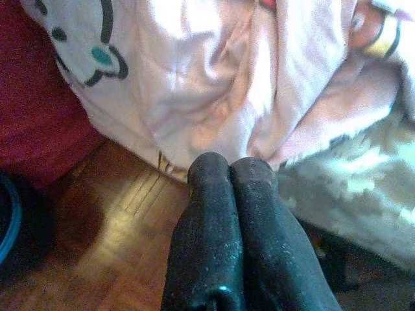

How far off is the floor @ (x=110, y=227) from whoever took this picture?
The z-distance from the camera to the floor @ (x=110, y=227) is 64 centimetres.
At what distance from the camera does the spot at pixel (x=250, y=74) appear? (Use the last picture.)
The photo places the spot at pixel (x=250, y=74) at a depth of 23 centimetres.
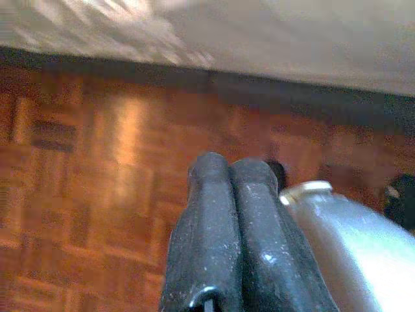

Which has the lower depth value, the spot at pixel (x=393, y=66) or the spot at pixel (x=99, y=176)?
The spot at pixel (x=393, y=66) and the spot at pixel (x=99, y=176) differ in depth, and the closer of them is the spot at pixel (x=393, y=66).
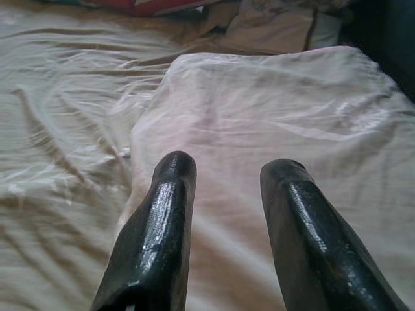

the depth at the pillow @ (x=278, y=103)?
In camera coordinates, the pillow @ (x=278, y=103) has a depth of 33 centimetres.
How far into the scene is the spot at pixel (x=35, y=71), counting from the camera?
Looking through the camera, the spot at pixel (x=35, y=71) is about 55 centimetres away.
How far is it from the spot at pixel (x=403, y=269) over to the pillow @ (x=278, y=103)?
The spot at pixel (x=403, y=269) and the pillow @ (x=278, y=103) are 22 centimetres apart.
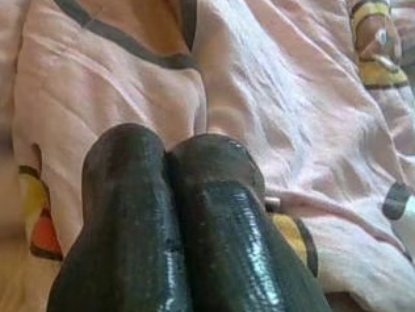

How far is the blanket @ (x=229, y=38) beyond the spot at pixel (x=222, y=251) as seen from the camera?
The front-to-back separation from the spot at pixel (x=222, y=251) back to the blanket @ (x=229, y=38) is 21 centimetres.
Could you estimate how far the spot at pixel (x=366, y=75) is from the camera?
The camera sees the spot at pixel (x=366, y=75) at a depth of 37 centimetres.
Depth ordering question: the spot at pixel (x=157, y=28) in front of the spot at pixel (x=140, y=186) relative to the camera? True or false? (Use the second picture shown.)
True
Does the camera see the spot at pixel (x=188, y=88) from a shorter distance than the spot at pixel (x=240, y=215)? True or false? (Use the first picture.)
False
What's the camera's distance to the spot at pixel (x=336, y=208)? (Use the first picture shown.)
The camera is separated from the spot at pixel (x=336, y=208) by 34 centimetres.
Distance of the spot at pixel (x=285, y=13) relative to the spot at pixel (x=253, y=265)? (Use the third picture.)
The Euclidean distance from the spot at pixel (x=253, y=265) to the spot at pixel (x=285, y=13) measures 69 centimetres.
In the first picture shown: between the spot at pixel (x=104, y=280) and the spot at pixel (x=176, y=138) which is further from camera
Comparing the spot at pixel (x=104, y=280) with the spot at pixel (x=176, y=138), the object at greater depth is the spot at pixel (x=104, y=280).
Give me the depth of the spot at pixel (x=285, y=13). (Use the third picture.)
The estimated depth of the spot at pixel (x=285, y=13) from the camera is 67 centimetres.
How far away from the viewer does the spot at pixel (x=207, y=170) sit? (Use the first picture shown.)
The distance between the lens and the spot at pixel (x=207, y=170) is 8 centimetres.
